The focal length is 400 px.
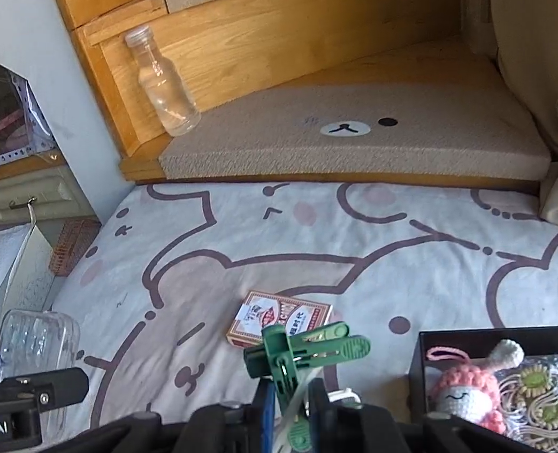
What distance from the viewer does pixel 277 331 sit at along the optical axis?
14.0 cm

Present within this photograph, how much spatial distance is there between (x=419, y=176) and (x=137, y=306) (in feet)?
1.297

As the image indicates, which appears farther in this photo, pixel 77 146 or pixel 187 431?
pixel 77 146

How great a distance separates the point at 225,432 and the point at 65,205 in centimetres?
86.4

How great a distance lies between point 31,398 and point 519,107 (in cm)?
67.5

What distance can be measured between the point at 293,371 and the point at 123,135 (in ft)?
1.835

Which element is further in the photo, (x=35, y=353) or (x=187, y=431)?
(x=35, y=353)

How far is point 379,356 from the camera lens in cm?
34.0

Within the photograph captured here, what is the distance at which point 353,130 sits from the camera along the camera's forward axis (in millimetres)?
526

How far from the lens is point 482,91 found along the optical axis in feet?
1.892

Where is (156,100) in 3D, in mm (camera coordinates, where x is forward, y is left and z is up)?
(573, 187, 198)

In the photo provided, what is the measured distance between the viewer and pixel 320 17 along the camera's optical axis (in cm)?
66.8

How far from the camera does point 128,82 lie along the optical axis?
56.7 centimetres

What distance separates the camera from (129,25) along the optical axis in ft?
1.656

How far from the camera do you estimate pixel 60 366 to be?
0.564 feet

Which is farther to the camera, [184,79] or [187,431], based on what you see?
[184,79]

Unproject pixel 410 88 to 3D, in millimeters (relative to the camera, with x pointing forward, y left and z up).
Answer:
(612, -213, 237)
